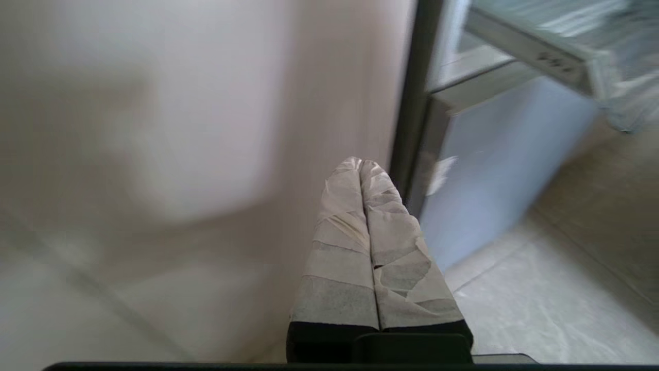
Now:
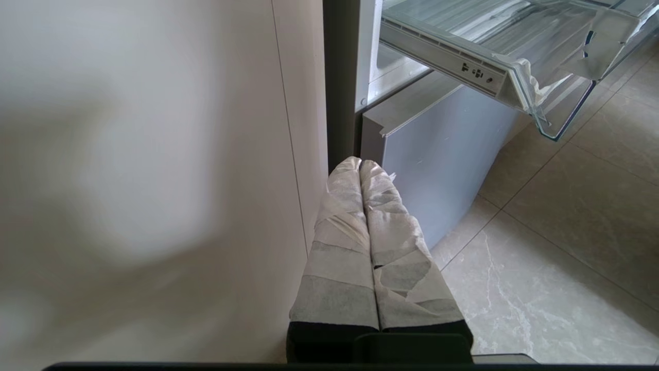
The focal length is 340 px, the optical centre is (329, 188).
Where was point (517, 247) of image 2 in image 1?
[566, 266]
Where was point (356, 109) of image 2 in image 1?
[426, 89]
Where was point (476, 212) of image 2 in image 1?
[527, 223]
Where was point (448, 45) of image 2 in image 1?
[528, 33]
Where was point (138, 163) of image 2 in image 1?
[241, 102]
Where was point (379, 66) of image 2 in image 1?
[457, 50]
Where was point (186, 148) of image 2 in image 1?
[279, 97]
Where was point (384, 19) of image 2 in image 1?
[468, 6]
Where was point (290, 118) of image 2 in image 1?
[367, 87]
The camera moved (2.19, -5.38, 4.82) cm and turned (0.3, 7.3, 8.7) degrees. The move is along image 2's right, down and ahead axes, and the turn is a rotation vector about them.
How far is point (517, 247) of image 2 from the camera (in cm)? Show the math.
In image 1: (566, 266)
Lens distortion: small
Corrected for the turn = (566, 266) rotated by (-0.3, -7.3, -8.7) degrees = (515, 231)
Parallax in y = 231 - 247 = -16 px
Pixels from centre = 231 - 188 = 43 px
Depth = (focal length × move down - pixels from centre × move ahead) / parallax = (340 × (-5.38) - 43 × 4.82) / (-16) = (-1829.2 - 207.26) / (-16) = -2036.46 / (-16) = 127.3 cm
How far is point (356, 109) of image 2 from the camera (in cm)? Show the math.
In image 1: (426, 89)
Lens distortion: small
Corrected for the turn = (426, 89) rotated by (-0.3, -7.3, -8.7) degrees = (365, 83)
Parallax in y = 83 - 109 = -26 px
Pixels from centre = 83 - 188 = -105 px
Depth = (focal length × move down - pixels from centre × move ahead) / parallax = (340 × (-5.38) - (-105) × 4.82) / (-26) = (-1829.2 - (-506.1)) / (-26) = -1323.1 / (-26) = 50.9 cm
